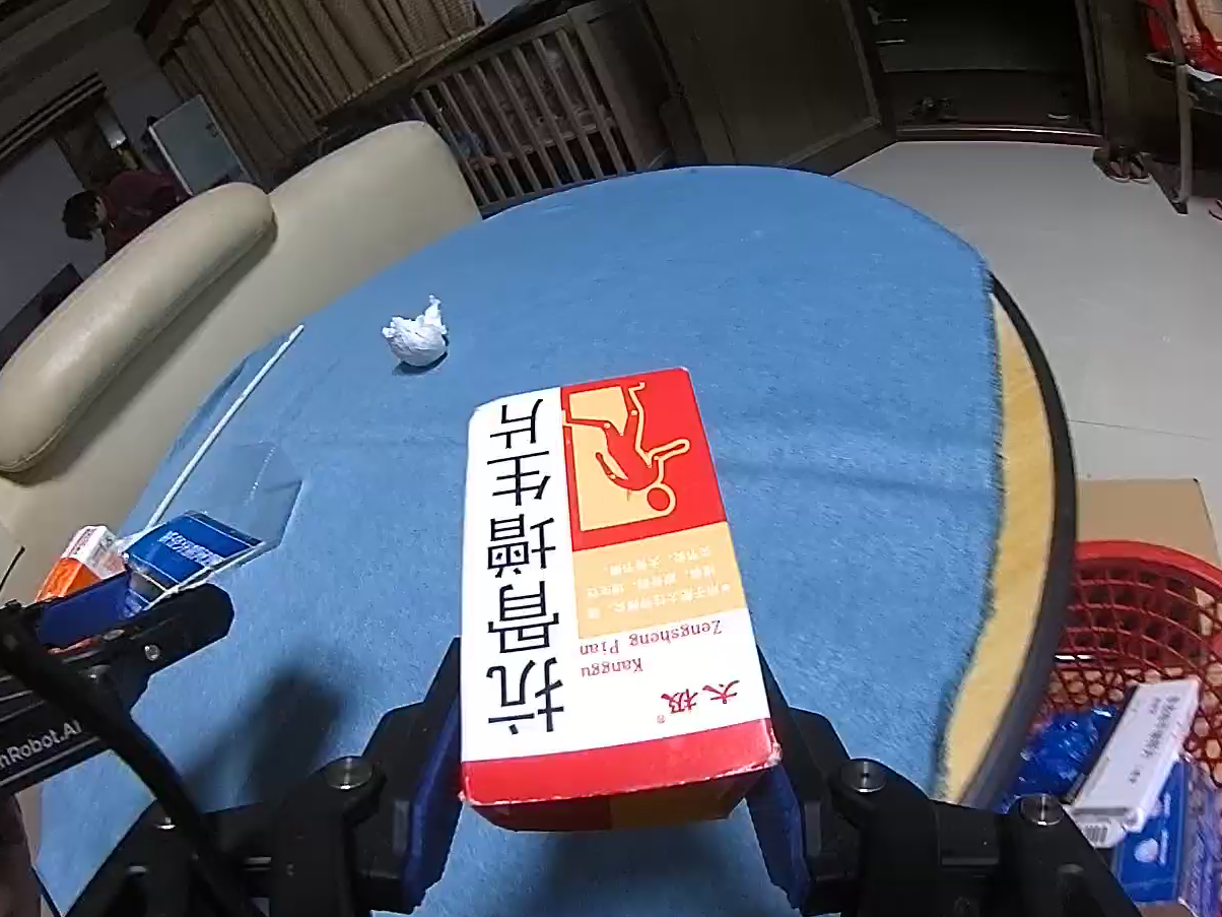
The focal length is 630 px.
[request] Is the breadth of the orange box at (613, 678) smaller than 0.03 meters? Yes or no?
[reply] No.
[request] Determine the distance from the orange box at (613, 678) to the tissue at (415, 339). Give it in m.
[reply] Estimated: 0.433 meters.
[request] What's the distance from my viewpoint to the tissue at (415, 339) (m)?
[reply] I'd say 0.470 meters.
[request] please estimate depth for the orange box at (613, 678)
Give it in m.
[reply] Estimated at 0.090 meters.
